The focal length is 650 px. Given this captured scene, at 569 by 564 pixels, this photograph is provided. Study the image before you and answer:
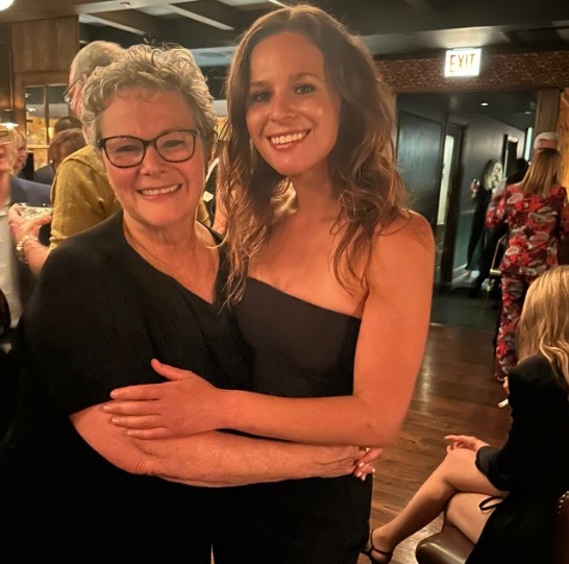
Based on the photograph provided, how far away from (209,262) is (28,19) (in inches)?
190

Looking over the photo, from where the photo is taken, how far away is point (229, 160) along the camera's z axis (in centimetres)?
120

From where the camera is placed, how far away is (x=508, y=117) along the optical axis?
9591 millimetres

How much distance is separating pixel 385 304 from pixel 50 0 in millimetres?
4506

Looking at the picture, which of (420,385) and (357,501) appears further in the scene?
(420,385)

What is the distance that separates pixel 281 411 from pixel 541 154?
144 inches

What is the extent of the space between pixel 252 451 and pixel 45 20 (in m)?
5.13

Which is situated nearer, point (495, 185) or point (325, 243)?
point (325, 243)

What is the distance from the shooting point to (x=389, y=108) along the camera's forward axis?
1.13 m

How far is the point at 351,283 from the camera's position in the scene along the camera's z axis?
108 centimetres

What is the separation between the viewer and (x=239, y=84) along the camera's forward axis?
3.60 feet

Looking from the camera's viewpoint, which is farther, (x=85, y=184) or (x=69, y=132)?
(x=69, y=132)

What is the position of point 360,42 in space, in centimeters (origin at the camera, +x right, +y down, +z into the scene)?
(13, -40, 110)

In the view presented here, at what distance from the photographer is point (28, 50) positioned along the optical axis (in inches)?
209

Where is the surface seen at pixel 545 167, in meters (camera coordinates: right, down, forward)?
(1.62, -0.71, 4.11)

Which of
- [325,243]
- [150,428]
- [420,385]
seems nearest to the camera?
[150,428]

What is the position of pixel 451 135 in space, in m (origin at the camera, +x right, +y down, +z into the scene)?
(1.94, -1.70, 7.63)

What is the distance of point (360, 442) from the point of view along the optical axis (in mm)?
1046

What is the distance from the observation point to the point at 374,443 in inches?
41.7

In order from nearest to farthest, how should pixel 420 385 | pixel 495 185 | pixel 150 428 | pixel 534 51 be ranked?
1. pixel 150 428
2. pixel 420 385
3. pixel 534 51
4. pixel 495 185

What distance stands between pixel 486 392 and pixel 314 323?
3384mm

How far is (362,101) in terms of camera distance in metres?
1.09

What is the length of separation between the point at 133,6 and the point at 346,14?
171 centimetres
